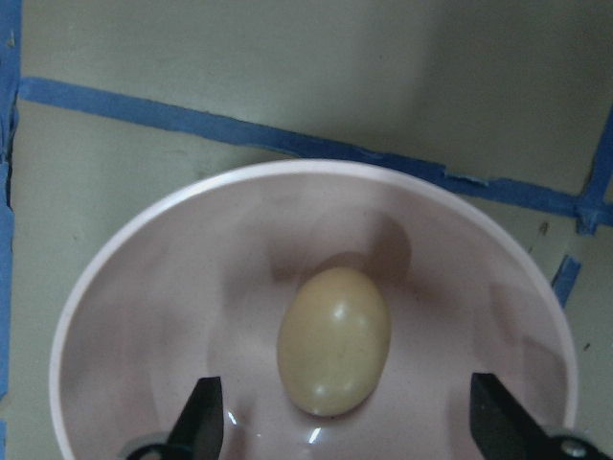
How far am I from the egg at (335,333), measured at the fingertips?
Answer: The gap is 0.022 metres.
